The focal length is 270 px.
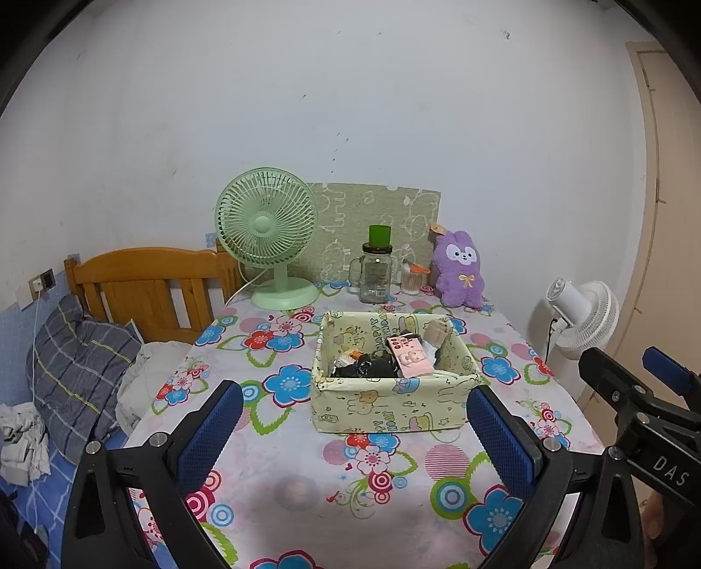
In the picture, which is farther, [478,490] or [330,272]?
[330,272]

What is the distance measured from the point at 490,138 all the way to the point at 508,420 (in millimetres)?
820

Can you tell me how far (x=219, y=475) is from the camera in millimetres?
240

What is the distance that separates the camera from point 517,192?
66.8 centimetres

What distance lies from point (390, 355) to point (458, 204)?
55.4cm

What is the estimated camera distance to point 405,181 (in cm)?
66.7

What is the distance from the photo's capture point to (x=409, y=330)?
41.5cm

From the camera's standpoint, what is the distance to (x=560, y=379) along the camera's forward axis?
1031mm

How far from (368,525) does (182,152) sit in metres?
0.940

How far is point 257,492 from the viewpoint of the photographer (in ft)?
0.758

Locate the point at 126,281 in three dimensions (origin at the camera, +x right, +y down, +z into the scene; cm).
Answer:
(-83.1, -9.1, 72.6)

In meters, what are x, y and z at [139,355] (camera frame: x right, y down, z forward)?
(-0.646, 0.150, 0.617)

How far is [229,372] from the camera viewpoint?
408mm

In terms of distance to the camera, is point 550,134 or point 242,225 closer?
point 242,225

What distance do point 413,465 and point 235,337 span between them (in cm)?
40.5

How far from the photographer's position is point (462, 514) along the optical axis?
0.208 meters

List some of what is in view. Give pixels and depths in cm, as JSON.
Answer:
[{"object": "green lid", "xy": [379, 236], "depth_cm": 60.6}, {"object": "pink pack", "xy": [411, 358], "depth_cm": 33.7}, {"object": "purple plush toy", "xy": [459, 269], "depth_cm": 65.1}, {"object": "wooden headboard", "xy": [145, 289], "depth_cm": 74.5}, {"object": "pale yellow fabric box", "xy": [386, 405], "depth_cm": 28.9}, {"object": "green desk fan", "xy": [268, 237], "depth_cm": 50.0}]

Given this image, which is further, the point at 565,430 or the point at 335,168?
the point at 335,168
